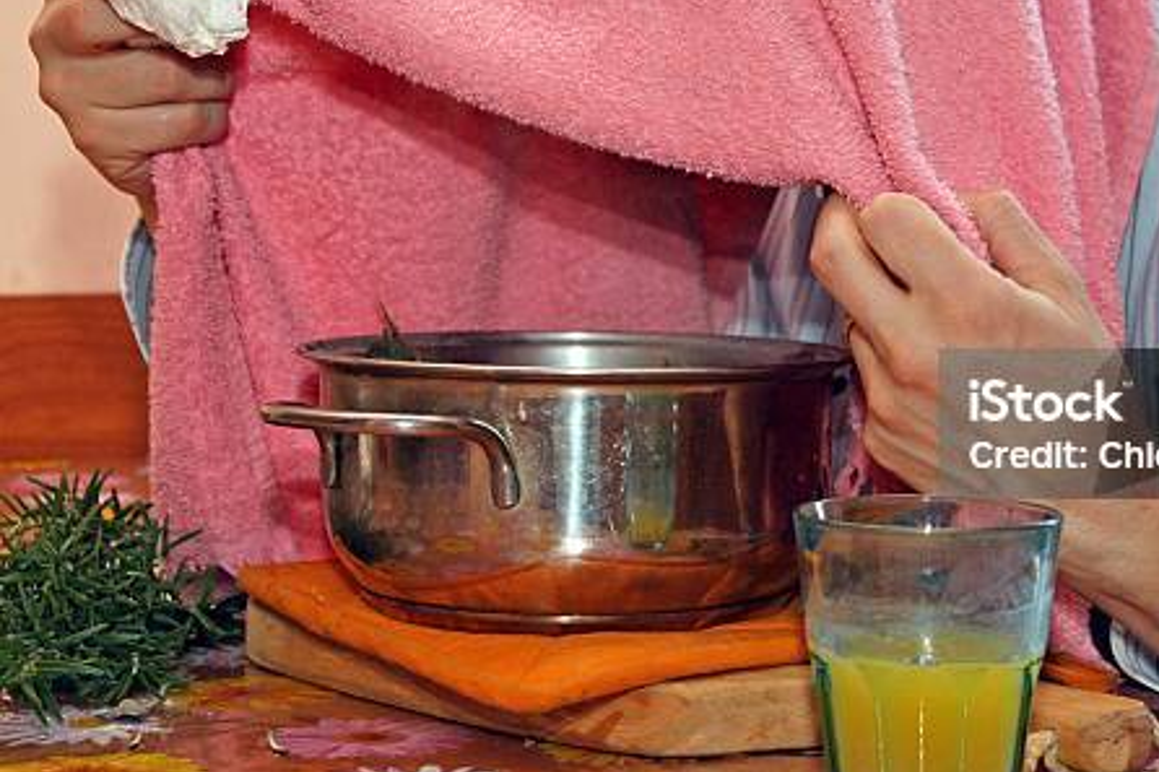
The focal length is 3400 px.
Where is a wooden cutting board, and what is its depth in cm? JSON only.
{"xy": [676, 703], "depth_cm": 118.3}
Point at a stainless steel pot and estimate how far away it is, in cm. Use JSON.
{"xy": [570, 474], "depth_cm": 120.7}
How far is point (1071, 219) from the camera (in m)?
1.32
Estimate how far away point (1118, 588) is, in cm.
126.4
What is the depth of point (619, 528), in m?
1.22
